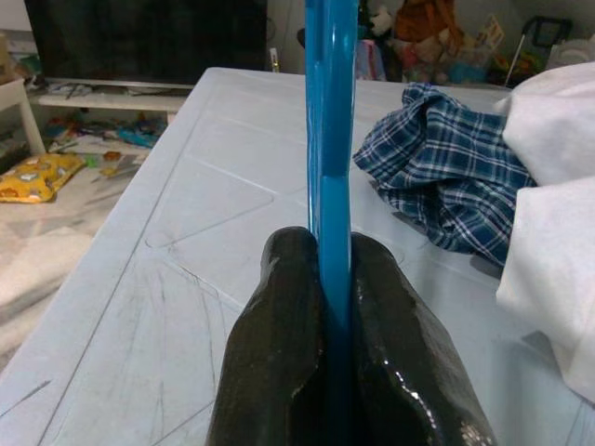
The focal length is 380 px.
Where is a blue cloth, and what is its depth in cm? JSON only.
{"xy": [439, 160], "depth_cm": 24.7}
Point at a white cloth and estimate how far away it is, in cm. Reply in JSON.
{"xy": [550, 109], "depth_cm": 22.6}
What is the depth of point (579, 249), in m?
0.17
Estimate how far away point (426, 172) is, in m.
0.25
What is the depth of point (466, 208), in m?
0.24
